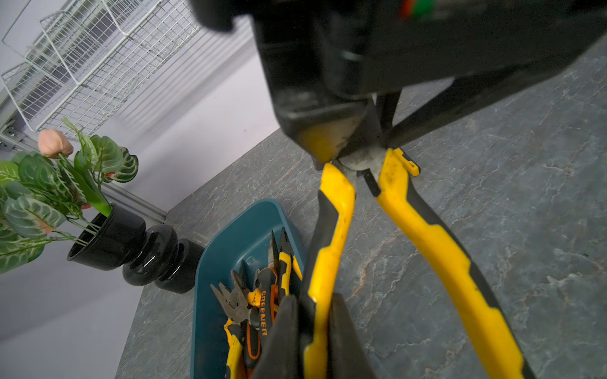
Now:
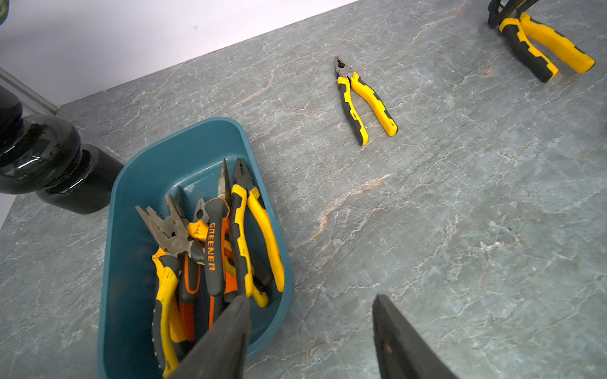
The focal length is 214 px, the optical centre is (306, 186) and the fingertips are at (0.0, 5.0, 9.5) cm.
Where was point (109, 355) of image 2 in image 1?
out of view
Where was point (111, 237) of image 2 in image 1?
[196, 313]
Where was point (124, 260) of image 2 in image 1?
[206, 330]
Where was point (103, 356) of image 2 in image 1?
out of view
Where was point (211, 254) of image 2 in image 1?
[263, 320]
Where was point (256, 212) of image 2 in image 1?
[300, 275]
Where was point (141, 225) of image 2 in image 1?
[215, 299]
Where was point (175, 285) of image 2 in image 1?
[240, 351]
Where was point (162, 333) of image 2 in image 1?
out of view
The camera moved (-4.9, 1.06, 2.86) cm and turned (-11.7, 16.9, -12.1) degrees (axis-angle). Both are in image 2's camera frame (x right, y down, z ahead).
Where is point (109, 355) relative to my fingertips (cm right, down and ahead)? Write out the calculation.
Match in image 1: out of view, so can't triangulate
Depth by eye: about 16.6 cm
Right of the camera: about -15.3 cm
Down from the camera: about 12.4 cm
From the fingertips = (right, down, depth) - fingertips = (-15.3, 12.4, 16.6) - (0.0, 5.0, 9.5) = (-15.3, 7.4, 7.1) cm
Between the fingers? no
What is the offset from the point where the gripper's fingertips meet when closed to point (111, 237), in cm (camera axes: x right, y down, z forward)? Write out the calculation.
Match in image 1: (196, 313)
Lens distortion: small
Corrected for the turn = (196, 313) rotated by (11.7, -16.9, 12.1) degrees = (90, 247)
Shift in x = 90 - 111 = -21 px
Pixels from centre = 90 - 306 = -216 px
Depth = (focal length * move right - pixels from centre * move ahead) / shift = (214 * (-4.9) - (-216) * 2.86) / (-21) = (-1048.6 - (-617.76)) / (-21) = -430.84 / (-21) = 20.5 cm
Right of the camera: about -18.7 cm
Down from the camera: about 4.7 cm
From the fingertips = (right, down, depth) - fingertips = (-18.7, 4.7, 20.5) - (0.0, 5.0, 9.5) = (-18.7, -0.3, 11.0) cm
Between the fingers? no
